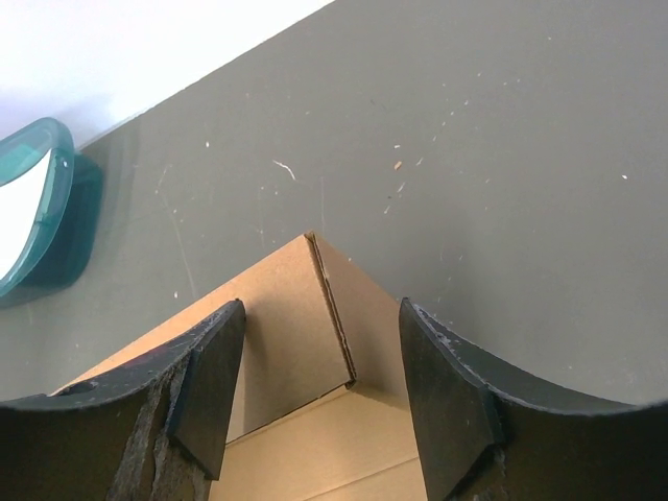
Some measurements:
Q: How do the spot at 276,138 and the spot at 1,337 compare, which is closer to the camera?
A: the spot at 276,138
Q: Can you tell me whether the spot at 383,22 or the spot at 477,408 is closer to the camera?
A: the spot at 477,408
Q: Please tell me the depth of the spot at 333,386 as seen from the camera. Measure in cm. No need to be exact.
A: 12 cm
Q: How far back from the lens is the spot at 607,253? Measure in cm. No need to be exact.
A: 26 cm
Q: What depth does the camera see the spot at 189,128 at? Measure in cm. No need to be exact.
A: 53 cm
